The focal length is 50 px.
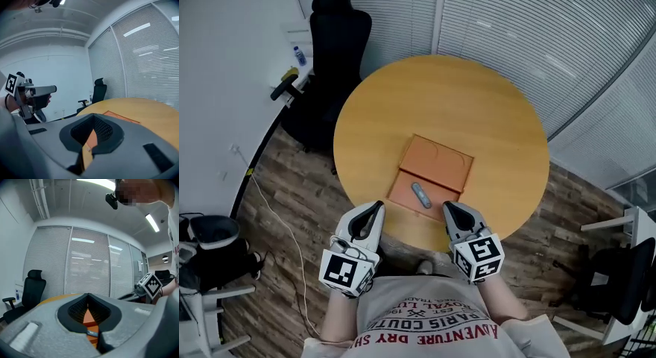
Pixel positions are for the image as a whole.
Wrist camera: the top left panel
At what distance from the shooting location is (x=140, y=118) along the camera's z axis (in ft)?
0.898

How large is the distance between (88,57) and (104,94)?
4.968 ft

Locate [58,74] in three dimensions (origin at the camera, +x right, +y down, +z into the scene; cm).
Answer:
(-102.2, -48.4, 157.2)

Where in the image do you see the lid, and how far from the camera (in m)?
(121,118), 0.269 m

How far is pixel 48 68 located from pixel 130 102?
7.233 feet

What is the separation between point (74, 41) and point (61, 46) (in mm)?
584

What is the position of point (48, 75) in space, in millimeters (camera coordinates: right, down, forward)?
(-1299, -410, 1436)

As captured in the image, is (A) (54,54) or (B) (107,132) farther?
(A) (54,54)

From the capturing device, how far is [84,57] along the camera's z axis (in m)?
1.906

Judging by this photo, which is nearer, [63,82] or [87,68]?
[63,82]

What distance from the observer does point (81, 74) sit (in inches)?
75.47

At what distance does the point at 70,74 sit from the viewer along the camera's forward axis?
174.5 cm

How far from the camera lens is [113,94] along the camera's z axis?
1204 millimetres

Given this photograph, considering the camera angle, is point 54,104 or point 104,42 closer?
point 104,42

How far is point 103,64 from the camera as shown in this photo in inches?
51.04

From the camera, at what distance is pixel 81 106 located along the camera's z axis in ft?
6.501

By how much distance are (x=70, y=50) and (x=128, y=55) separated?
193.9 centimetres

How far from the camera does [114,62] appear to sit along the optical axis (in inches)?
38.81
